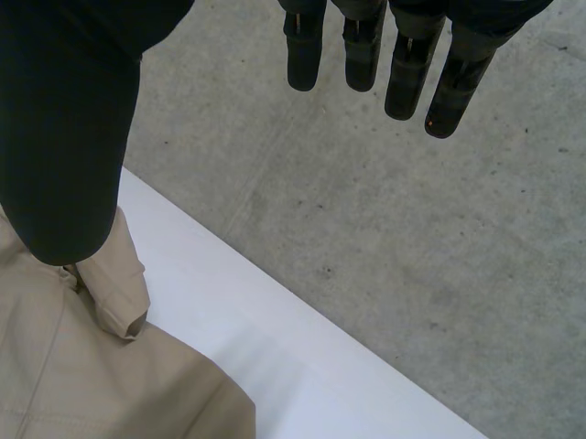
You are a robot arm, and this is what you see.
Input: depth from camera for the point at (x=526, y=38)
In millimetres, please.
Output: Maybe 537 mm.
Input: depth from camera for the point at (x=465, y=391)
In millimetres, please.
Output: Maybe 622 mm.
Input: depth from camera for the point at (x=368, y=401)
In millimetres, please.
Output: Maybe 554 mm.
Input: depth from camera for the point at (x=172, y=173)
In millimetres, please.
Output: Maybe 756 mm.
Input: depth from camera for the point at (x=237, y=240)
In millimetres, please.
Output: Maybe 725 mm.
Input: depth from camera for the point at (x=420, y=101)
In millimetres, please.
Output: Maybe 591 mm.
